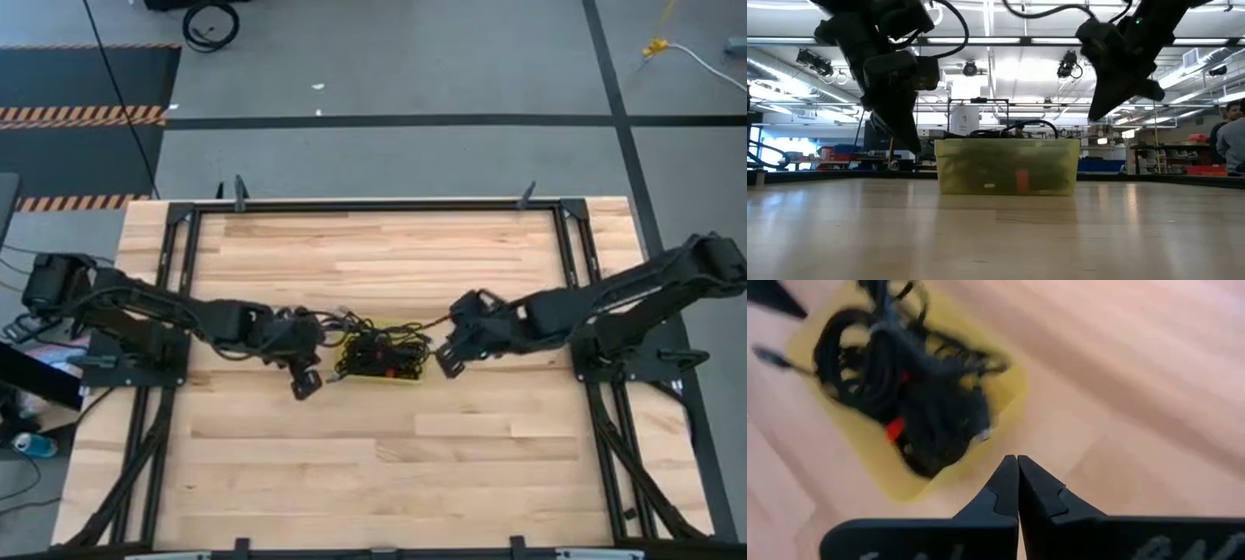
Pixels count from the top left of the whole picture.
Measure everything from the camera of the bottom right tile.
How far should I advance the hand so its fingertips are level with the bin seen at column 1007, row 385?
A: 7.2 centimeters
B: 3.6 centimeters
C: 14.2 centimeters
C: 14.2 centimeters
